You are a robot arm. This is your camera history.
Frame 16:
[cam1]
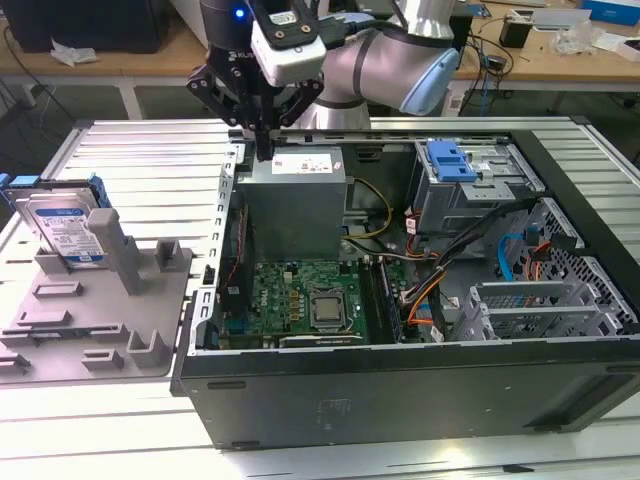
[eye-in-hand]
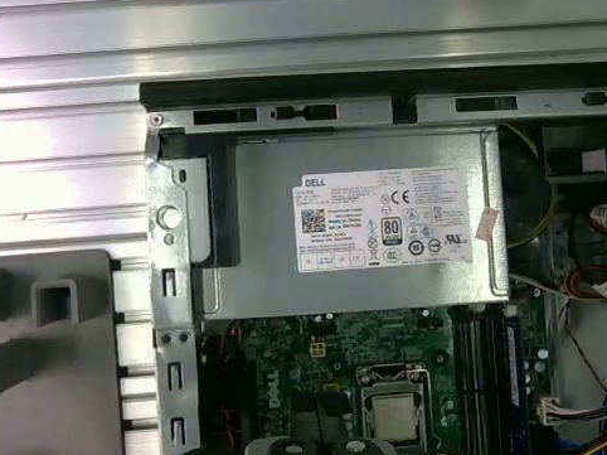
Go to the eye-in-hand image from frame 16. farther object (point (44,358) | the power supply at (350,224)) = point (44,358)
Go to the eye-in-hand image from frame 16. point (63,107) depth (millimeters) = 369
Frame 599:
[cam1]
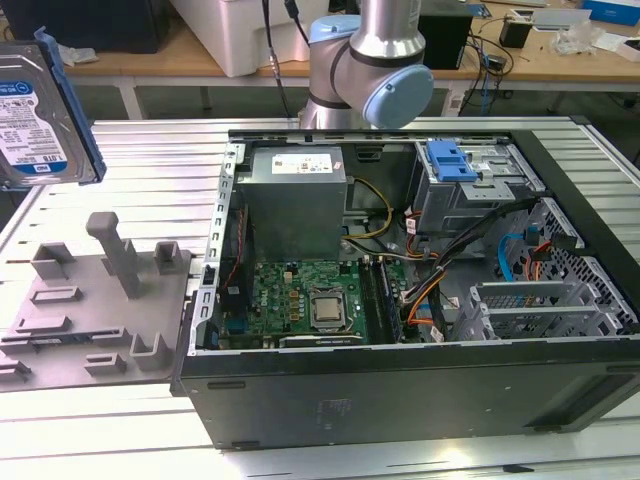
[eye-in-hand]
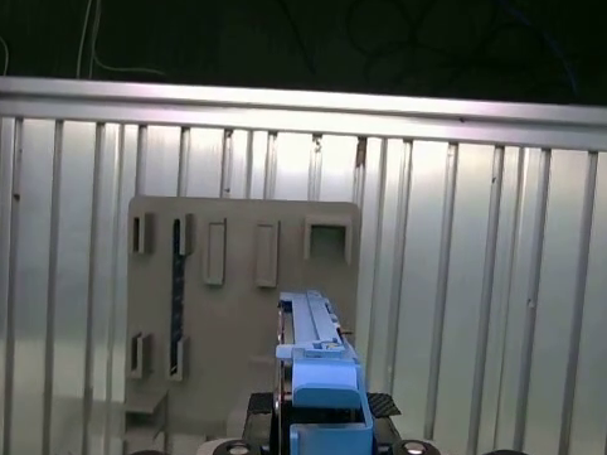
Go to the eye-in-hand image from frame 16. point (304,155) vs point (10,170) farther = point (10,170)
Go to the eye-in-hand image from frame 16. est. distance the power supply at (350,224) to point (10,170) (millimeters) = 285
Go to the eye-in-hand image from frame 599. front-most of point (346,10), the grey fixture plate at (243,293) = grey fixture plate at (243,293)
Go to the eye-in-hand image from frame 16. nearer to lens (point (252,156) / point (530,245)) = point (252,156)
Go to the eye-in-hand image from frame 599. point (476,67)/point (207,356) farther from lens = point (476,67)
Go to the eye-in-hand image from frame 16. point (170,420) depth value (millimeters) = 199
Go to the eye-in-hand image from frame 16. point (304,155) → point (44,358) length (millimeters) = 268
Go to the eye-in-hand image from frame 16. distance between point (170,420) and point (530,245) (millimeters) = 293
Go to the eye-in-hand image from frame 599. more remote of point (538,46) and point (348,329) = point (538,46)
